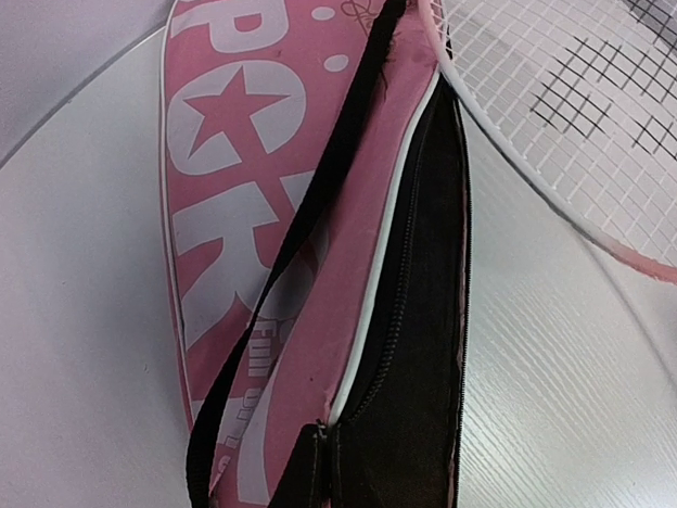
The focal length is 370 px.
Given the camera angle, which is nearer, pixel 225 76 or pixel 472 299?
pixel 472 299

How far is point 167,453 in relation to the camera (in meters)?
0.209

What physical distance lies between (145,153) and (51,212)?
0.099 meters

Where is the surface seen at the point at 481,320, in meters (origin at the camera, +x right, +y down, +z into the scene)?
(0.096, 0.045, 0.233)

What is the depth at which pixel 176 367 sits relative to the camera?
0.221m

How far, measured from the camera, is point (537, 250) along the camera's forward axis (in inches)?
9.64

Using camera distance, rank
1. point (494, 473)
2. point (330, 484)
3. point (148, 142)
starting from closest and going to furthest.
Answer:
point (330, 484), point (494, 473), point (148, 142)

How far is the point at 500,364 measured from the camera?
0.228 m

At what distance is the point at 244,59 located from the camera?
26.1cm

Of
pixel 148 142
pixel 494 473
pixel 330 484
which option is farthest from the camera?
pixel 148 142

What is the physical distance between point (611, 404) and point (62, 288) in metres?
0.438

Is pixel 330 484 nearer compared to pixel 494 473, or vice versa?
pixel 330 484

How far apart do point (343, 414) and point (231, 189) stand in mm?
194

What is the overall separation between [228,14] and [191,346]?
0.281m

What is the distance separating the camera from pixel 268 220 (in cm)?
23.9

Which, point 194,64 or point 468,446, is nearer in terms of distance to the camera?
point 468,446

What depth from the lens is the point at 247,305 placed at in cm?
22.8

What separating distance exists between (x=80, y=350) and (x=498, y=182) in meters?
0.334

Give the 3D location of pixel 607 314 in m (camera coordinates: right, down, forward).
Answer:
(0.212, 0.048, 0.236)

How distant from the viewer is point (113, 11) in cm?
24.2

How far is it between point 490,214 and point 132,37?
36.1 centimetres

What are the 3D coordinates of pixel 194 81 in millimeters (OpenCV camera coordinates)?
(-115, -138, 260)

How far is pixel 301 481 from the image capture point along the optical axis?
0.217 feet
